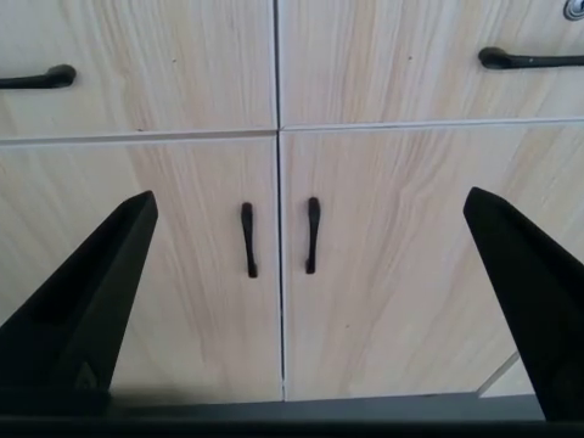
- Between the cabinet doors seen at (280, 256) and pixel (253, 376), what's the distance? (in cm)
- Around 50.4 cm
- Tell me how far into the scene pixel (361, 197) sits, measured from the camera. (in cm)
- Around 46.4 cm
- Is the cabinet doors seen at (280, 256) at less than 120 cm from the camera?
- Yes
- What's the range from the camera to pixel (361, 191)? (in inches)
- Around 17.9 in
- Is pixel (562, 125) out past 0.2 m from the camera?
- Yes
